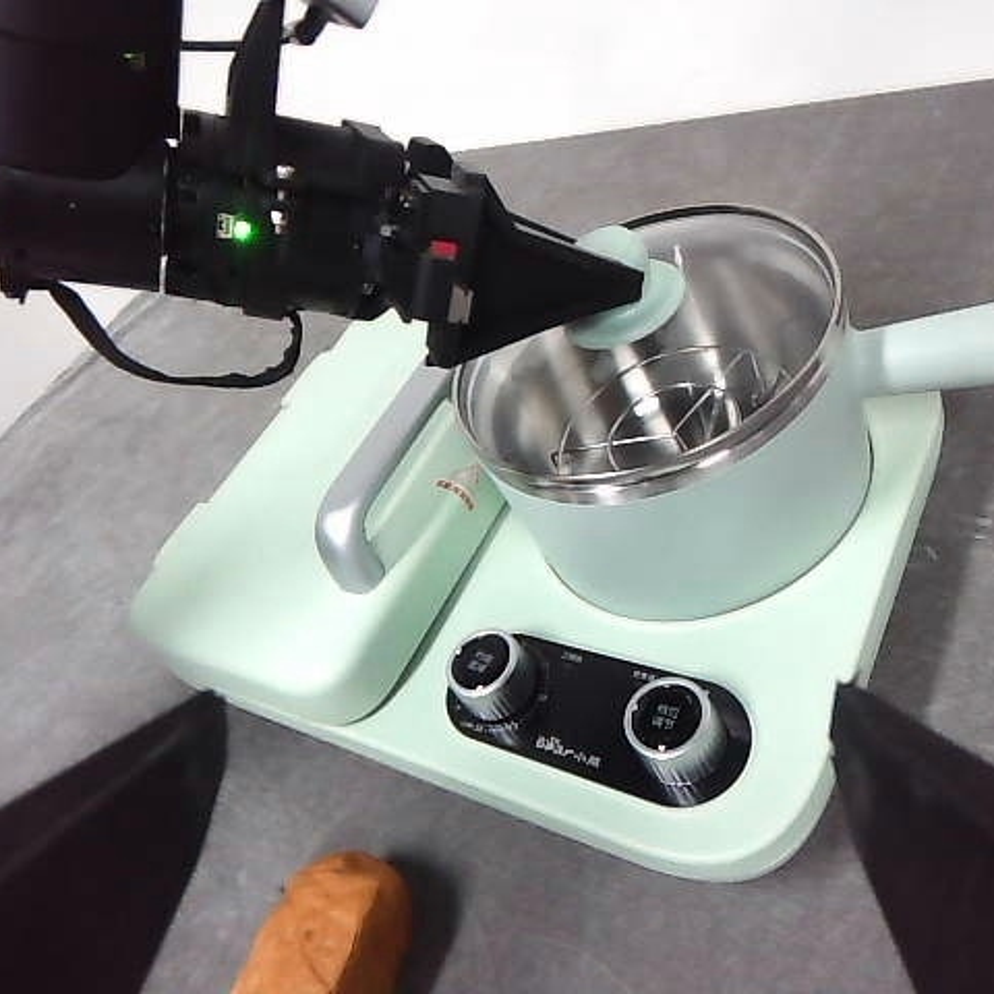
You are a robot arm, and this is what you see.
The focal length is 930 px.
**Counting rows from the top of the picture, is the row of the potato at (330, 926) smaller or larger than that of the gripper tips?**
The row number is larger for the potato at (330, 926).

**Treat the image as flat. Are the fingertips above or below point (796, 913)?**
The fingertips appear above point (796, 913) in the image.

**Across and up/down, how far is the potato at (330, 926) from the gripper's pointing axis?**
The gripper should go 7.8 centimetres to the left and 21.7 centimetres down.

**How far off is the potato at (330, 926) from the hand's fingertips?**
Around 28.9 centimetres to the potato at (330, 926).

